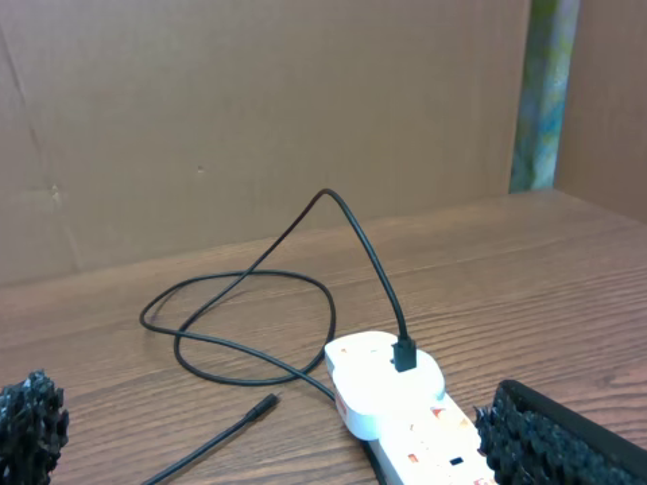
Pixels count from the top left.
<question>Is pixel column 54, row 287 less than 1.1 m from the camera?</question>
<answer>Yes</answer>
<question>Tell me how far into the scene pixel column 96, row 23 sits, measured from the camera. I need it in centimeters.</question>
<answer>Approx. 48.2 cm</answer>
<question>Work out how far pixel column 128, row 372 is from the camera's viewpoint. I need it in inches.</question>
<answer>Approx. 15.1 in</answer>
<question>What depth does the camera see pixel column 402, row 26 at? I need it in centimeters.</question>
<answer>Approx. 57.2 cm</answer>
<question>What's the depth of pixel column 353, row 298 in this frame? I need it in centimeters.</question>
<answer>Approx. 46.9 cm</answer>
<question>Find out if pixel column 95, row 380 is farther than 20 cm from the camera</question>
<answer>Yes</answer>
